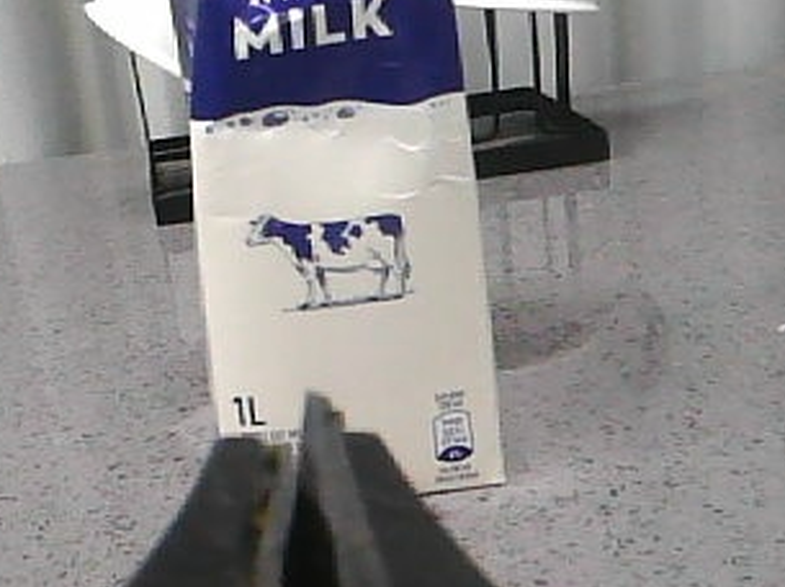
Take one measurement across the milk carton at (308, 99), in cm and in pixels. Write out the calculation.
True span ≈ 6.5 cm
Edge pixels: (192, 112), (461, 84)
Apparent span = √((461 - 192)² + (112 - 84)²) = 270 px
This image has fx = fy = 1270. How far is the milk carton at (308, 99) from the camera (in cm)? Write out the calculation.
Depth = focal length · true span / apparent span = 1270 · 6.5 / 270 = 30.6 cm
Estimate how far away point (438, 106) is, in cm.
30.4
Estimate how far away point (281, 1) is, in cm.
29.0
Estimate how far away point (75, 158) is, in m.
0.779
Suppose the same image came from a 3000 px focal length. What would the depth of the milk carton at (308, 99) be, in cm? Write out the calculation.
Depth = focal length · true span / apparent span = 3000 · 6.5 / 270 = 72.2 cm
